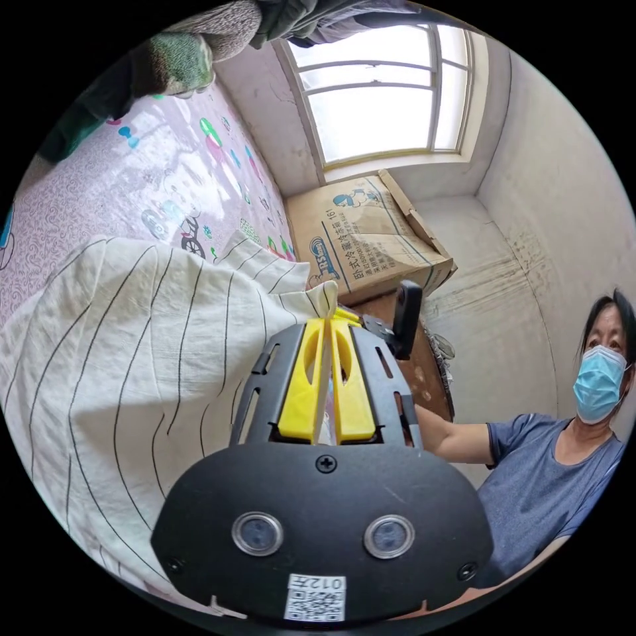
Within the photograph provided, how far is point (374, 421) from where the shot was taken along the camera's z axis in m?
0.064

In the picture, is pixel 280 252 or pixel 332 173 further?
pixel 332 173

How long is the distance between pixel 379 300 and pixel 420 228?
69.2 cm

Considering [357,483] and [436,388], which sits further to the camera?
[436,388]

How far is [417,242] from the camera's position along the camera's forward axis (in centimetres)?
120.6

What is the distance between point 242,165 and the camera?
596mm

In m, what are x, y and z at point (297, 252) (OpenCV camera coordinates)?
(-0.173, -0.499, 1.254)

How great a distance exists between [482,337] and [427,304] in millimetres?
695

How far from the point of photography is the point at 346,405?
0.232 feet

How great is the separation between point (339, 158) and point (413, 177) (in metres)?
0.831

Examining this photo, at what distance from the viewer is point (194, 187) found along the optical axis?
0.270m

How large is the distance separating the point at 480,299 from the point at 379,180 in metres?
1.575

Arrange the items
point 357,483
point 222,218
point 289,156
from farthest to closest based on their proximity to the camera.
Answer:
point 289,156 > point 222,218 > point 357,483

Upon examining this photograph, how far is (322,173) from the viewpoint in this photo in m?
1.447

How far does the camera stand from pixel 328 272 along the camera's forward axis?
114.4cm

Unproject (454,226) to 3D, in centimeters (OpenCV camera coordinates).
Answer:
(161.9, -117.5, 174.9)

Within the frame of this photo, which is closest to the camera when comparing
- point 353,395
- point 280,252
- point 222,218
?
point 353,395

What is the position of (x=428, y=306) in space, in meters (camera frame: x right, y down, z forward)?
(1.042, -0.159, 1.640)

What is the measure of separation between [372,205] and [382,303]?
2.680 ft

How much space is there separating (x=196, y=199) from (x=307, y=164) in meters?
1.586

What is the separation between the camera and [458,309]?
1.564 m

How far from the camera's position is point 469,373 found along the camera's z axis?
142.6cm

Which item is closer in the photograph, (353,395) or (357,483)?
(357,483)
